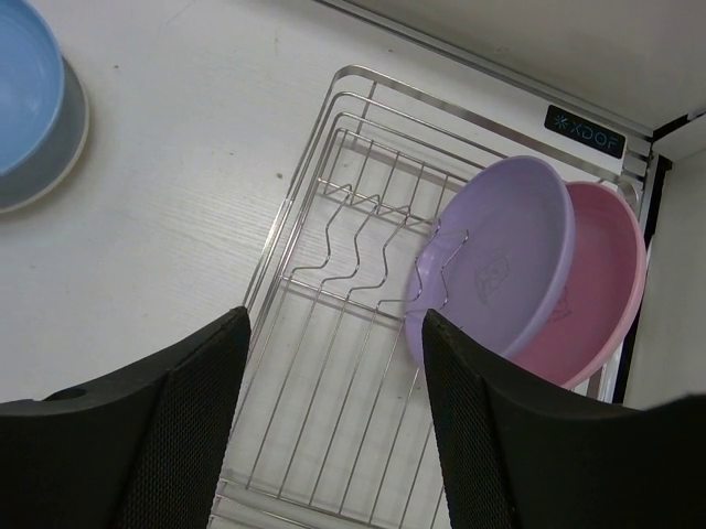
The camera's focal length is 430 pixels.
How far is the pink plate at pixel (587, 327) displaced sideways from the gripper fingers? Right 17.8 centimetres
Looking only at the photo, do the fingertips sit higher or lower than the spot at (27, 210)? Lower
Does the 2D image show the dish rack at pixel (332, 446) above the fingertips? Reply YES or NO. NO
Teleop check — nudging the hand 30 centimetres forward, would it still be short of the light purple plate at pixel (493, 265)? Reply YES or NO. NO
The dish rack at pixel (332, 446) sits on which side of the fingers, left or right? Left
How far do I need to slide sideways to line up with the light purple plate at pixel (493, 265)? Right 12.6 centimetres
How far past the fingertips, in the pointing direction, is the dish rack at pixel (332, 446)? 5.3 centimetres
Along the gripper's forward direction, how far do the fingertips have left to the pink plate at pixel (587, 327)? 8.6 centimetres
